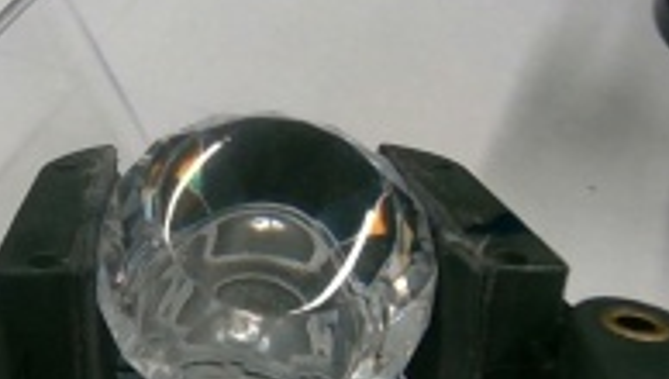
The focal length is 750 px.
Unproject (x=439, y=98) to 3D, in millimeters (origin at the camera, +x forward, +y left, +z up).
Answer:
(324, -41, 37)

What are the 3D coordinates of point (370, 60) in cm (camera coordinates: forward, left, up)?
(33.7, -1.4, 5.5)

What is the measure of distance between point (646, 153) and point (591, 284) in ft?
0.232

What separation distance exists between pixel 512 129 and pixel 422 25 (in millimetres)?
71

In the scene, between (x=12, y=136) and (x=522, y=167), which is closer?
(x=12, y=136)

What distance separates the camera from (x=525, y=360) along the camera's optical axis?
8.7 cm

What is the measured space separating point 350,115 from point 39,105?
0.131 metres

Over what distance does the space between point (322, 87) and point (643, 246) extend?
5.32 inches

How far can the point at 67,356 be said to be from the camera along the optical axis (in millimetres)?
78

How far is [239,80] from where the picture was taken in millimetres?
322

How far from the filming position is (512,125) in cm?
31.6

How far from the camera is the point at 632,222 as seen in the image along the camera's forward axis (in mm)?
288

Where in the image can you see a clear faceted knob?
(260,260)

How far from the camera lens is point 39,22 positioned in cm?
20.7

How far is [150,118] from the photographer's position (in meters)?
0.302

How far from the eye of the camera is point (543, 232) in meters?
0.281
